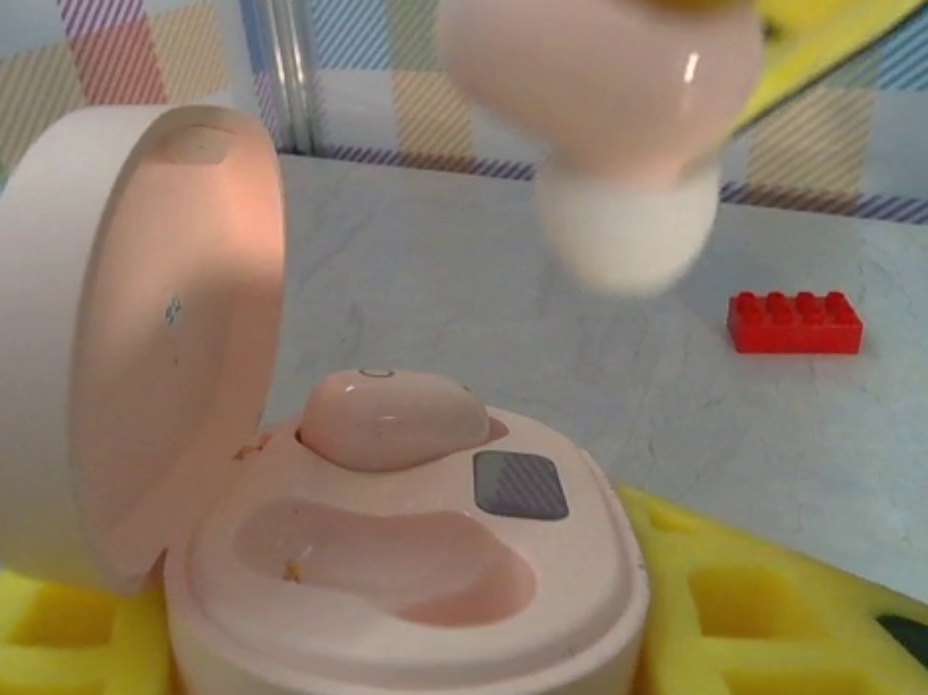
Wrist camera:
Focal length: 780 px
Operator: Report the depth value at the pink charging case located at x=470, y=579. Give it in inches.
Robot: 2.3 inches
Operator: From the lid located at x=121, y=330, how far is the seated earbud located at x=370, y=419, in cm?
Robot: 2.5 centimeters
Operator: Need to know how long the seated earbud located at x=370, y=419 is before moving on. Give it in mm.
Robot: 19 millimeters
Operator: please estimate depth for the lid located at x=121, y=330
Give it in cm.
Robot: 6.2 centimeters
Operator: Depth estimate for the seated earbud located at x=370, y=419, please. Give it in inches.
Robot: 2.9 inches
